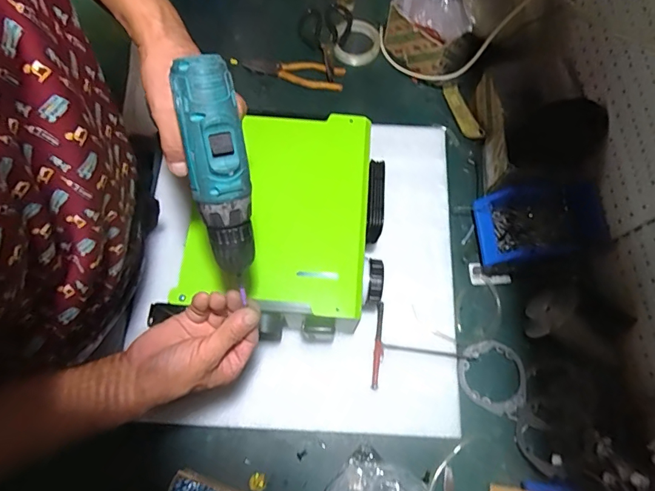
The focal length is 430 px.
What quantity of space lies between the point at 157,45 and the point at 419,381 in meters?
0.54

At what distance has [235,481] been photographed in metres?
0.60

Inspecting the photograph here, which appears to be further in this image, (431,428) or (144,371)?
(431,428)

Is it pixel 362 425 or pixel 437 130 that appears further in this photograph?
pixel 437 130

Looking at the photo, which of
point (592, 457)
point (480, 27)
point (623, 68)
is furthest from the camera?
point (480, 27)

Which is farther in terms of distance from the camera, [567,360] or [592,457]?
[567,360]

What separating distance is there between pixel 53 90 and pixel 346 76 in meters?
0.63

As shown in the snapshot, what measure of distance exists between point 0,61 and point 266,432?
0.54 meters

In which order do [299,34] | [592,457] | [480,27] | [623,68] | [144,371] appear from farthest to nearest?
1. [299,34]
2. [480,27]
3. [623,68]
4. [592,457]
5. [144,371]

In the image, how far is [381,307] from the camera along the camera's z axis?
674mm

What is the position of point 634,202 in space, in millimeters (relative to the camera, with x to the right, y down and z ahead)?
(442, -62, 620)

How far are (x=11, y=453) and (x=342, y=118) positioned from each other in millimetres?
1367

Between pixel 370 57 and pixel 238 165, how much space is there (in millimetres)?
594

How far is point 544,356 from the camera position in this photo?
0.66 m

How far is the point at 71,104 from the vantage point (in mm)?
290

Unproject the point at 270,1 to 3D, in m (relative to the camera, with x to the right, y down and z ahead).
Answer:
(-0.119, -0.507, 0.893)

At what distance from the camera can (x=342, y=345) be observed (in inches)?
25.96

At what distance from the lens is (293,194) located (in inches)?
23.12

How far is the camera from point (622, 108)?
0.64 meters

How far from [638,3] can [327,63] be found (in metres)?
0.49

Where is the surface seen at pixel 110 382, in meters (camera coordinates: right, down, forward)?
(-0.194, 0.123, 0.386)

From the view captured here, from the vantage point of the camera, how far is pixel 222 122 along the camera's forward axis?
1.124ft

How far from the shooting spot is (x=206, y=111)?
33.6 centimetres
